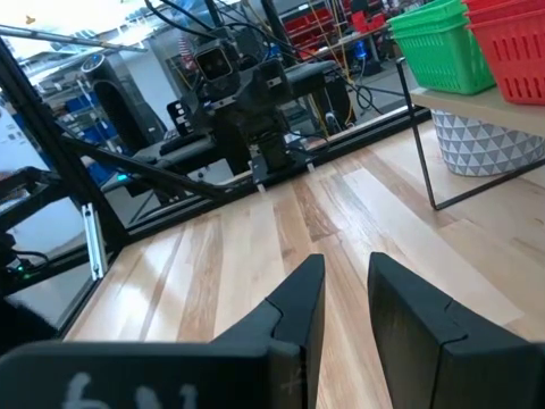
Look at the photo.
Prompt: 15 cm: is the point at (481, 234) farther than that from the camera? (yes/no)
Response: yes

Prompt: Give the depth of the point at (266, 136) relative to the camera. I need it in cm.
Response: ~74.1 cm

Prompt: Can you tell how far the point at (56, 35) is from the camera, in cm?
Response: ~365.3 cm

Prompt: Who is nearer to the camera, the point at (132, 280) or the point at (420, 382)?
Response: the point at (420, 382)

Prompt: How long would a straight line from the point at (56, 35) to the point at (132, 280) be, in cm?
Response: ~392.1 cm

